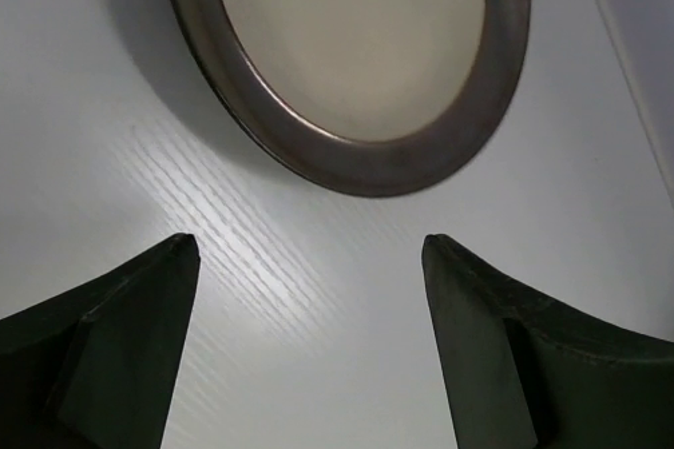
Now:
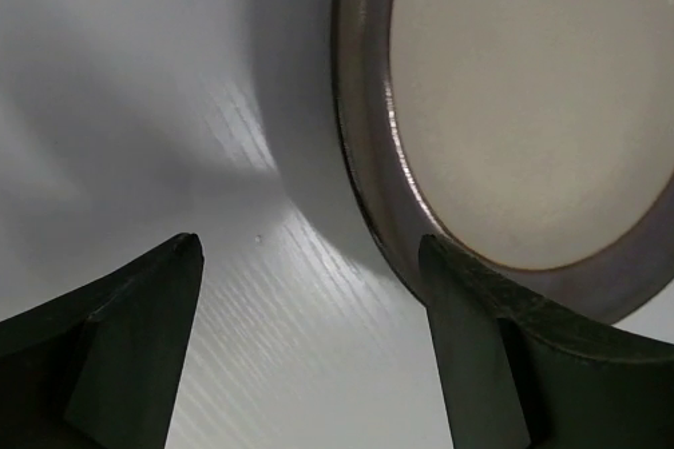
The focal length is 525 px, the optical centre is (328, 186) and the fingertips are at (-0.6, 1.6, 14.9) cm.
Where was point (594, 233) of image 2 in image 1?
[418, 114]
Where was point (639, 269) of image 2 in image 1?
[459, 137]
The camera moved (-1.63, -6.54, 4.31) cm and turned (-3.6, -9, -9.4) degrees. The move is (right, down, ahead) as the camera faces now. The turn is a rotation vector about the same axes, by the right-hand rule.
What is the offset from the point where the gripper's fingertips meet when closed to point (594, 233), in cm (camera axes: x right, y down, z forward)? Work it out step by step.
Match in image 1: (418, 114)
Lens distortion: small
Without the rotation = (418, 114) rotated by (3.6, 9, 9.4) degrees = (521, 100)
Disparity in y = 100 - 233 = -133 px
Pixels from centre = 100 - 186 = -86 px
Depth = (focal length · move down - pixels from centre · move ahead) / disparity = (525 · (-6.54) - (-86) · 4.31) / (-133) = (-3433.5 - (-370.66)) / (-133) = -3062.84 / (-133) = 23.0 cm
Right of the camera ≈ 11.8 cm
Down from the camera ≈ 2.1 cm
Offset = (right, down, depth) - fingertips = (11.8, 2.1, 23.0) - (-0.6, 1.6, 14.9) = (12.4, 0.5, 8.1) cm
Between the fingers? no
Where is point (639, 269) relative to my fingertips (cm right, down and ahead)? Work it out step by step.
Match in image 1: (459, 137)
Lens distortion: small
Without the rotation = (459, 137) rotated by (3.6, 9, 9.4) degrees = (561, 130)
Disparity in y = 130 - 269 = -139 px
Pixels from centre = 130 - 186 = -56 px
Depth = (focal length · move down - pixels from centre · move ahead) / disparity = (525 · (-6.54) - (-56) · 4.31) / (-139) = (-3433.5 - (-241.36)) / (-139) = -3192.14 / (-139) = 23.0 cm
Right of the camera = (x - centre x) · depth / focal length = (639 - 328) · 23.0 / 525 = 13.6 cm
Down from the camera = (y - centre y) · depth / focal length = (269 - 186) · 23.0 / 525 = 3.6 cm
Offset = (right, down, depth) - fingertips = (13.6, 3.6, 23.0) - (-0.6, 1.6, 14.9) = (14.2, 2.0, 8.1) cm
Between the fingers? no
